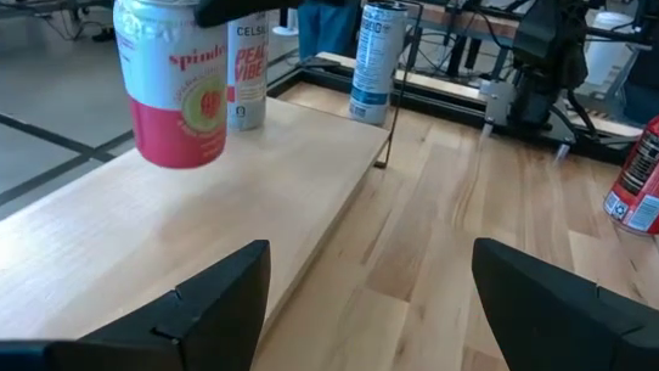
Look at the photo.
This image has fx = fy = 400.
Okay, how far behind the spot at (597,224) does the spot at (435,89) sit? Answer in a sentence. Measured from the camera, the spot at (435,89) sits behind the spot at (597,224) by 24.5 cm.
Okay, how far behind the spot at (34,367) does the spot at (185,273) sit? Answer in a sentence. Measured from the camera, the spot at (185,273) sits behind the spot at (34,367) by 21.1 cm.
Okay, how far behind the spot at (552,281) does the spot at (369,279) sit? Answer in a sentence. Measured from the camera, the spot at (369,279) sits behind the spot at (552,281) by 24.5 cm.
